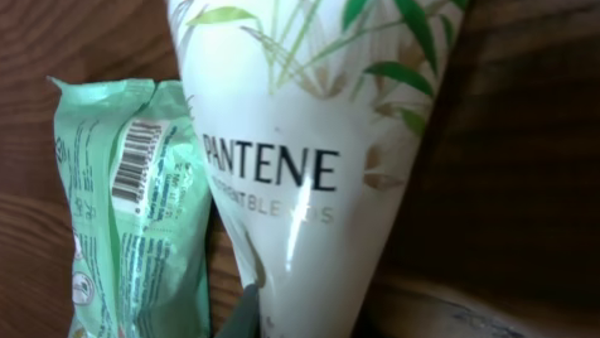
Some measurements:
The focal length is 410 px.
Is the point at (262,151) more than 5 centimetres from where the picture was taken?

Yep.

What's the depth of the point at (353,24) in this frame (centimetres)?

From the lens, the point at (353,24) is about 6.4 centimetres away.

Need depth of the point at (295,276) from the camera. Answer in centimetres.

Relative to the camera, the point at (295,276) sits at a depth of 6.7 centimetres.

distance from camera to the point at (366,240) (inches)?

The point at (366,240) appears at a camera distance of 2.7 inches.

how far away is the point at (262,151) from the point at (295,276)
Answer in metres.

Measured point to point, the point at (295,276) and the point at (262,151) are 0.021 metres apart.

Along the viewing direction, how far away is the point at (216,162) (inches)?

Measured from the camera, the point at (216,162) is 3.0 inches away.

